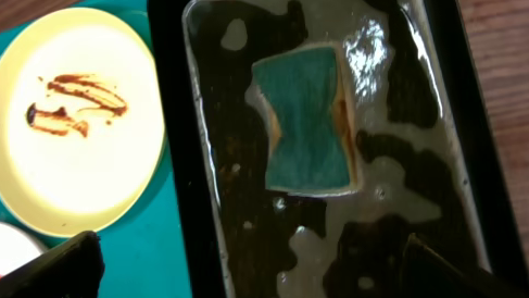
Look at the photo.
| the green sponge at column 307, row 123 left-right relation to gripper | Right. |
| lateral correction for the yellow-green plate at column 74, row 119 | Left. |
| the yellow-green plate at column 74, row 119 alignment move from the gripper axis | 154 mm left, 53 mm down. |
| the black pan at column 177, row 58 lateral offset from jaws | 56 mm left. |
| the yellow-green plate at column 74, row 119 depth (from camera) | 305 mm. |
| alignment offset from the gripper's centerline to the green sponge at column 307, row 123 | 35 mm right, 21 mm down. |
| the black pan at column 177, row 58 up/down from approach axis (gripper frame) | 5 mm up. |
